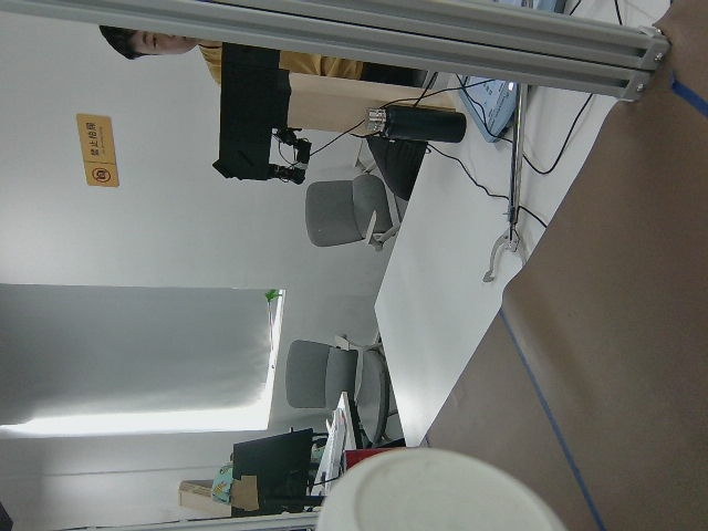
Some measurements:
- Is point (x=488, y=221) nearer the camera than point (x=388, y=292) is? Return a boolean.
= true
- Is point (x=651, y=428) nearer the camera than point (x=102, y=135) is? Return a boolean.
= true
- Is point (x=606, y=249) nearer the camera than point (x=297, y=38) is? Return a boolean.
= false
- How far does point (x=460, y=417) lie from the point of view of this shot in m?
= 0.922
